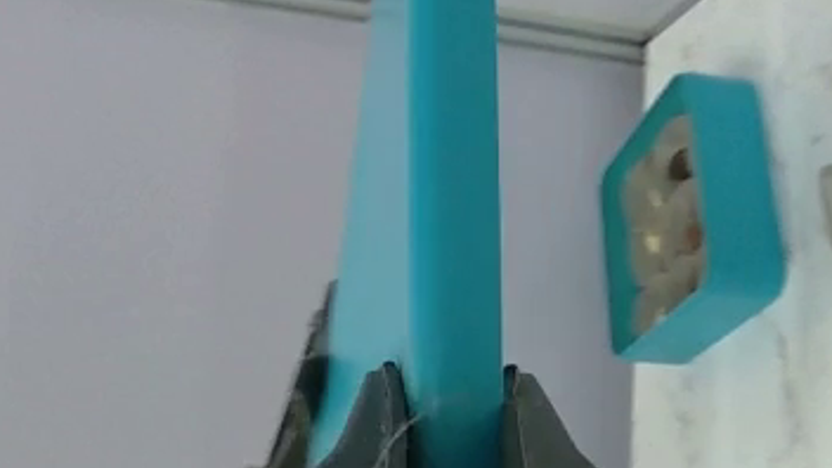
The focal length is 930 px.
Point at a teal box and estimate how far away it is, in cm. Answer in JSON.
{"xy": [733, 282], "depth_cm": 63.4}
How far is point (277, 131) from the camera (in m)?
0.89
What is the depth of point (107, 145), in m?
0.85
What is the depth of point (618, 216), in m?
0.84
